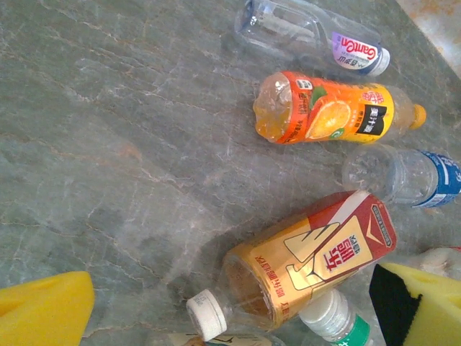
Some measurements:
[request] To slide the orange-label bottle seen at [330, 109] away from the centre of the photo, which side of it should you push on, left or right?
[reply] left
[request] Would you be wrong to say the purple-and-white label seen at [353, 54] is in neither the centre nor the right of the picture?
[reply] yes
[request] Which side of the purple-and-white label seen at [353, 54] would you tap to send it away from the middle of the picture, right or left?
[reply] left
